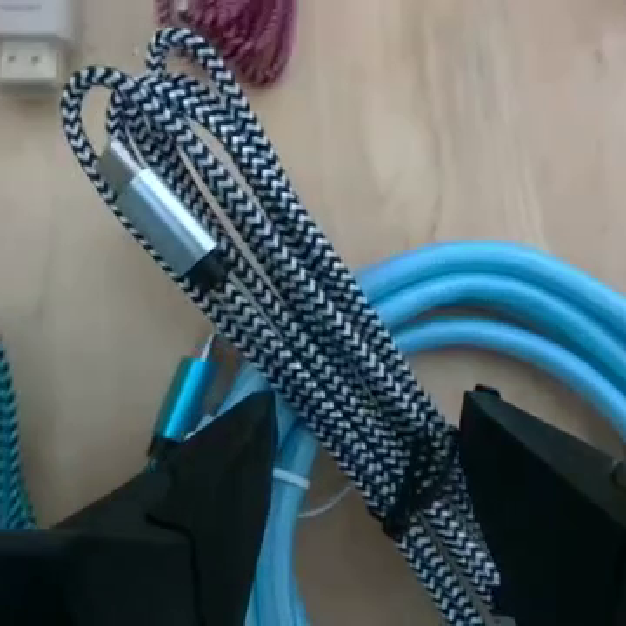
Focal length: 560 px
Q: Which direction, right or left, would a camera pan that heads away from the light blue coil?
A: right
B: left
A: B
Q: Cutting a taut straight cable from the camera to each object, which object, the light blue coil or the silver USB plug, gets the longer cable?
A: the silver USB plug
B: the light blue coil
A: B
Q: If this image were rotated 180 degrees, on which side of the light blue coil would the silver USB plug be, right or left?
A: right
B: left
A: A
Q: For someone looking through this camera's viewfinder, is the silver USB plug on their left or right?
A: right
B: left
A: B
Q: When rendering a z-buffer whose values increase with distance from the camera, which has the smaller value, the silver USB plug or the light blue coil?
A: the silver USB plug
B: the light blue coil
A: A
